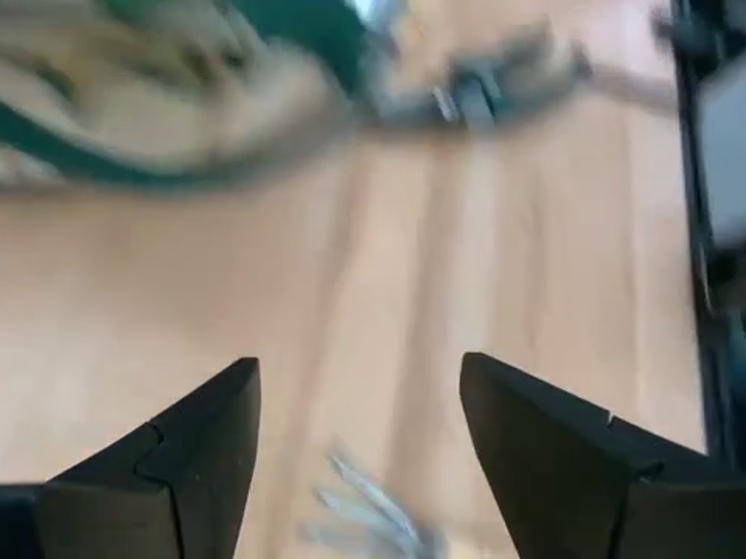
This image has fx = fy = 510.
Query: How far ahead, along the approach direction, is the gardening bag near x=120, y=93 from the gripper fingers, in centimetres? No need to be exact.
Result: Looks like 19 cm.
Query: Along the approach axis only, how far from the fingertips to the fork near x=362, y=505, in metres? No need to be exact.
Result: Still 0.08 m.
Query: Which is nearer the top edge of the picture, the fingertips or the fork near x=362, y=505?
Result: The fingertips are closer to the top edge than the fork near x=362, y=505.
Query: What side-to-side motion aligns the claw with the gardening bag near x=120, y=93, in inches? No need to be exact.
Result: About 4 in left.
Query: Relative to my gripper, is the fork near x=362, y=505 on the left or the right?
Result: I'd say right.
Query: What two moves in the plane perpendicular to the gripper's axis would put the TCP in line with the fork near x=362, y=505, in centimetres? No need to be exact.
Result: Shift 1 cm right and 12 cm down.
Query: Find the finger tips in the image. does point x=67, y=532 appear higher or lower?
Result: In the image, point x=67, y=532 appears lower than the finger tips.
